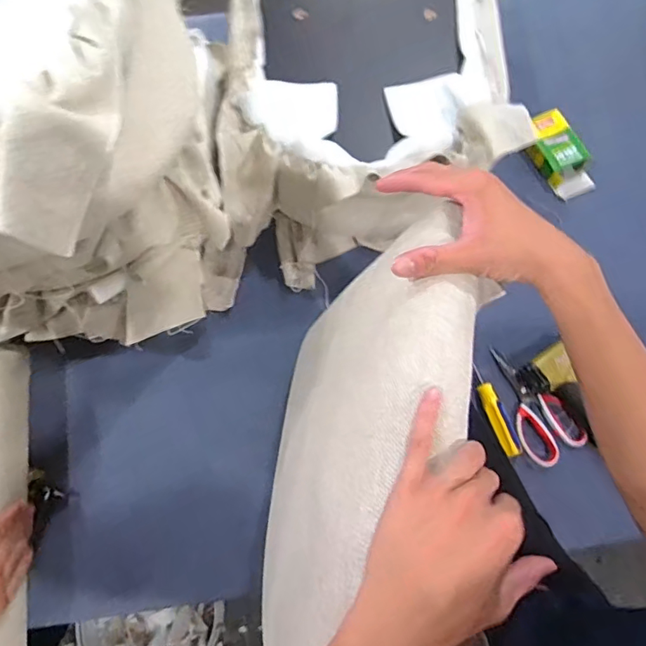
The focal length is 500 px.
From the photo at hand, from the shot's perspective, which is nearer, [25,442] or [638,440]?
[638,440]

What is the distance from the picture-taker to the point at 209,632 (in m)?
1.11

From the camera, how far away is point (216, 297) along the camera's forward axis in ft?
2.81

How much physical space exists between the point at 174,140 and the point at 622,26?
92.8cm

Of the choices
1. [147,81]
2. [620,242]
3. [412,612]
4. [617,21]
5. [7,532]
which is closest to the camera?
[412,612]

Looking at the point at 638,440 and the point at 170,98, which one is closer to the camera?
the point at 638,440

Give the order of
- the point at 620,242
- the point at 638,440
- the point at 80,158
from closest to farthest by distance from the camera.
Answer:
1. the point at 638,440
2. the point at 80,158
3. the point at 620,242

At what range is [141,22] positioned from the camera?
0.53m

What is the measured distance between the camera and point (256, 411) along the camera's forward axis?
0.79 meters

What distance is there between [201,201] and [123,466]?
1.346 feet

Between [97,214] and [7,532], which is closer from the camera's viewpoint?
[97,214]

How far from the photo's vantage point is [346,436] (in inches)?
16.67

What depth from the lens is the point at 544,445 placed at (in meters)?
0.76

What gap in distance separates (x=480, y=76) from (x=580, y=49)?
393 millimetres

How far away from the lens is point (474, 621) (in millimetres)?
287

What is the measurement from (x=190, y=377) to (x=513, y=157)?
2.215 ft

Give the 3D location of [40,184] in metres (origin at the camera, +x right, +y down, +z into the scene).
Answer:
(-0.246, -0.121, 0.439)

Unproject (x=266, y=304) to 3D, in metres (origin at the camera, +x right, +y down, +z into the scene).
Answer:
(-0.095, -0.030, 0.840)

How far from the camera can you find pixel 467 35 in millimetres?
828

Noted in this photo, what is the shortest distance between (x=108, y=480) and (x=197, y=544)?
6.48 inches

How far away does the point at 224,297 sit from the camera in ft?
2.83

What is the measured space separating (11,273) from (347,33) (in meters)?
0.65

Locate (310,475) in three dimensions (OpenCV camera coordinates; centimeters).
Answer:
(-1.2, 14.8, 48.7)
